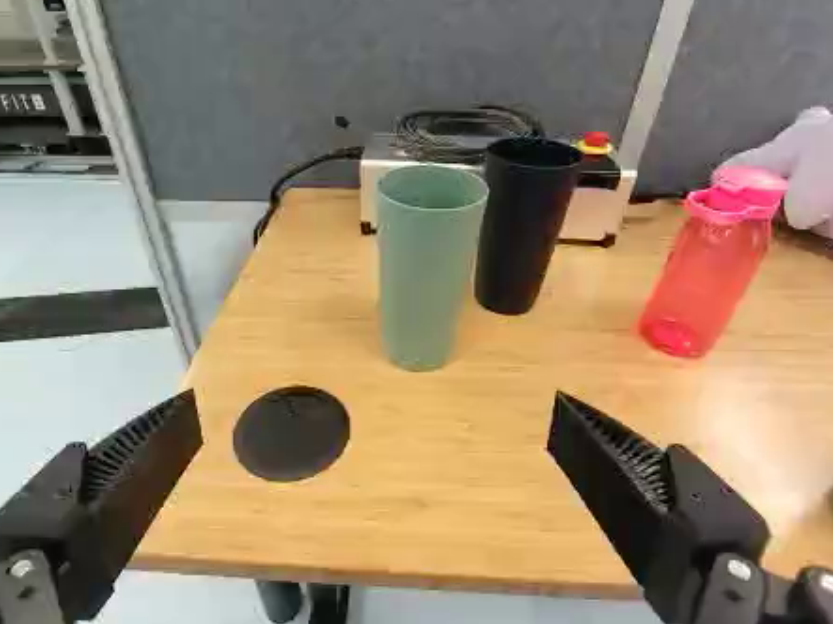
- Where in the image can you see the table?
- x=482, y=461
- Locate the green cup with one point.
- x=429, y=273
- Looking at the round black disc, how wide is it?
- 9.4 centimetres
